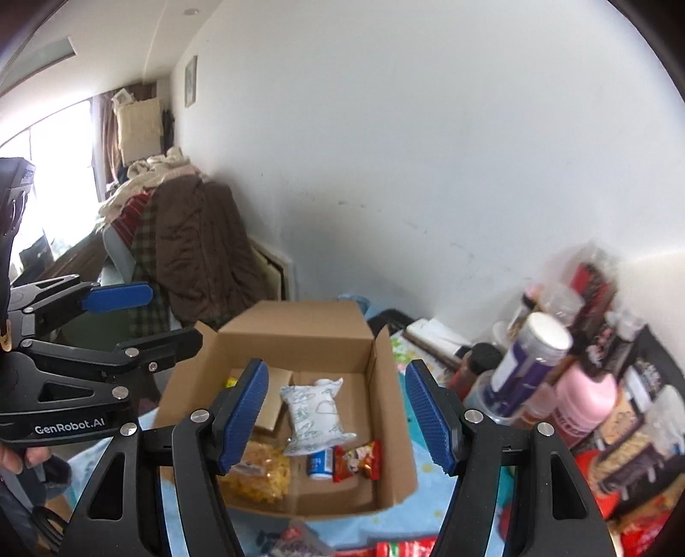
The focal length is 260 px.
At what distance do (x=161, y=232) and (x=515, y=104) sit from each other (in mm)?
857

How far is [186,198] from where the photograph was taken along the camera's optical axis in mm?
667

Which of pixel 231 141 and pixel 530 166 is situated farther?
pixel 231 141

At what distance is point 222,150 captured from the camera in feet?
3.56

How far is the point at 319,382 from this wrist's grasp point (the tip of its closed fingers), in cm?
25.4

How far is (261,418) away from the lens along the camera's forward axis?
308 mm

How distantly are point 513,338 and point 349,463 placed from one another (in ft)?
1.03

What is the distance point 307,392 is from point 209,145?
150.8 cm

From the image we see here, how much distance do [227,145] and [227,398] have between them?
50.48 inches

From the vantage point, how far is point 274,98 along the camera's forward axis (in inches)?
26.09

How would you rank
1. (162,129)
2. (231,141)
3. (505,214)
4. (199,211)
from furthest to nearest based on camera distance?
1. (162,129)
2. (231,141)
3. (199,211)
4. (505,214)

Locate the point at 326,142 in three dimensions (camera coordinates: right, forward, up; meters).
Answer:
(-0.030, 0.590, 0.379)

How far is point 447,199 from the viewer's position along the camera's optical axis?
16.68 inches

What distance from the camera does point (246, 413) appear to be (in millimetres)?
89

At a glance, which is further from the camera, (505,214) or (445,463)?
(505,214)

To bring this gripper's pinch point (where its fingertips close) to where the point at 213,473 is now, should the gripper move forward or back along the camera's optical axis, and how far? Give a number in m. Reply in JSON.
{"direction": "back", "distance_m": 0.068}

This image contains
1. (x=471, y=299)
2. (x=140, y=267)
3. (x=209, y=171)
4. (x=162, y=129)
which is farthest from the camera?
(x=162, y=129)

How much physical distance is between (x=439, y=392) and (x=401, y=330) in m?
0.45

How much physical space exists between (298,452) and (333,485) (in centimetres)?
6.8

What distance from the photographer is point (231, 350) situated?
1.255ft

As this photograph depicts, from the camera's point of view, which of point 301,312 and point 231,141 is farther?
point 231,141

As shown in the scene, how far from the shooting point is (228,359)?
1.290 feet

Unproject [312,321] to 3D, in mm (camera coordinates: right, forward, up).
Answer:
(-43, 433, -49)

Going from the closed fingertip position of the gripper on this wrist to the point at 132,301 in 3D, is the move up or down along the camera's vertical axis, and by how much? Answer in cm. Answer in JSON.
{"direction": "up", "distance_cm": 3.0}

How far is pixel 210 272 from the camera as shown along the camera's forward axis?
0.76 metres

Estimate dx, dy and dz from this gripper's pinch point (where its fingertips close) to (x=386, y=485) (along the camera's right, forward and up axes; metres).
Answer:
(0.051, 0.095, -0.170)

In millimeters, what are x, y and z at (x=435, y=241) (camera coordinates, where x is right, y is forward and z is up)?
(187, 475, 99)
